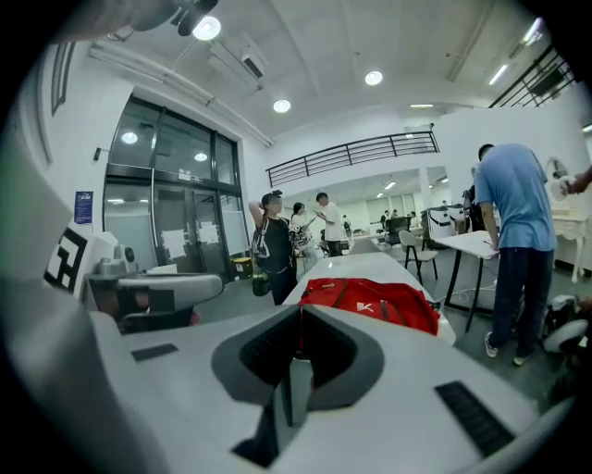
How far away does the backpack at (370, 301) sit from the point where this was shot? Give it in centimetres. The depth is 43 cm.
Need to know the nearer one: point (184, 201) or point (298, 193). That would be point (184, 201).
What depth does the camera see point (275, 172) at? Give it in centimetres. Its depth is about 511 cm.
